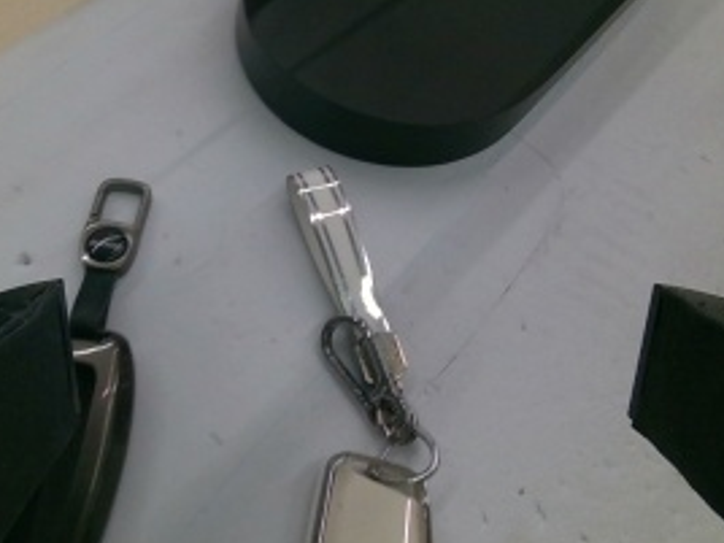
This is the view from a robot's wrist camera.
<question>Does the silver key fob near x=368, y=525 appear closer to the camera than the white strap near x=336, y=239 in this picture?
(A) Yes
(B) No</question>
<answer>A</answer>
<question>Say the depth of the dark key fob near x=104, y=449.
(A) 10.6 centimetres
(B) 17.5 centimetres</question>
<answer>B</answer>
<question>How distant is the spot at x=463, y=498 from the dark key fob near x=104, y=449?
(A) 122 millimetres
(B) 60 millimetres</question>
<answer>A</answer>
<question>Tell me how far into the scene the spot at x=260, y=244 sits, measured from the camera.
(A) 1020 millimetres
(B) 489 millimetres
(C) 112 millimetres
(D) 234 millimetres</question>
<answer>D</answer>
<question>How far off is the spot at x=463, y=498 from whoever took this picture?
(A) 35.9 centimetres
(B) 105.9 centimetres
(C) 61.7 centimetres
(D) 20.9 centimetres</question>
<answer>D</answer>
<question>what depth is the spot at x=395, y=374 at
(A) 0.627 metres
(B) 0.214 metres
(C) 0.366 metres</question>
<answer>B</answer>
